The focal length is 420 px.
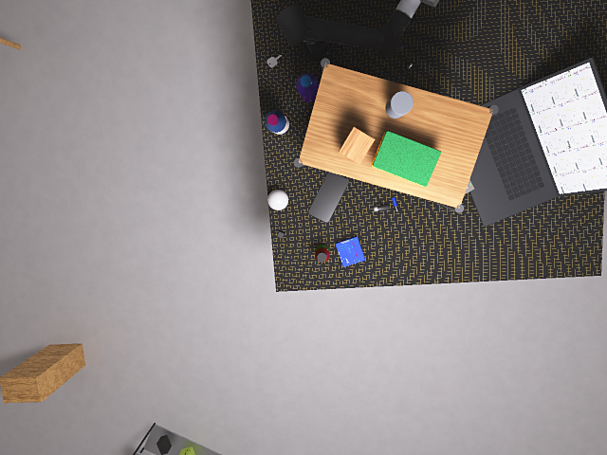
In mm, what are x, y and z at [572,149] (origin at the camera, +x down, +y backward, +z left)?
(-224, -1211, -771)

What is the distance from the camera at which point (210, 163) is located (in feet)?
7.33

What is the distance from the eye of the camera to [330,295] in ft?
7.57

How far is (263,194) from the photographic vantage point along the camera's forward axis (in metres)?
2.24

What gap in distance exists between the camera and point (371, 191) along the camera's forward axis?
136.2 centimetres

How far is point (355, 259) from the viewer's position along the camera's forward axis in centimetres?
137.8

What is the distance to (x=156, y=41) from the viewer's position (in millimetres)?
2149

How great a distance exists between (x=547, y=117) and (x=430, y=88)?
0.35 metres

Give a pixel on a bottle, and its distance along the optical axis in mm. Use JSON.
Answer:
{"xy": [307, 87], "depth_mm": 1161}

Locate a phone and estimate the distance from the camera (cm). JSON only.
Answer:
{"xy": [328, 196], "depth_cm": 136.6}

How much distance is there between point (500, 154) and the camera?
1305 millimetres

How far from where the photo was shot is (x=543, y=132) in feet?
4.14

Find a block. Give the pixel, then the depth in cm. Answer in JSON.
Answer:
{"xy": [357, 145], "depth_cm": 78.5}

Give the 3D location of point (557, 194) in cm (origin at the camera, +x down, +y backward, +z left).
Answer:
(-10.2, -131.4, -78.9)

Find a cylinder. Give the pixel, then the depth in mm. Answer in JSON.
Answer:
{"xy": [399, 104], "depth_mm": 740}

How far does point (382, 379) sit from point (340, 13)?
6.174ft

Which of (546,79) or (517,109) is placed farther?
(517,109)

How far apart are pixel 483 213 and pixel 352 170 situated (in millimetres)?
692

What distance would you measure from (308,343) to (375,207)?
1250 mm

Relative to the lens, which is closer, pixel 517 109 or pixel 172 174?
pixel 517 109

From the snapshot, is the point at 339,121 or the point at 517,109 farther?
the point at 517,109
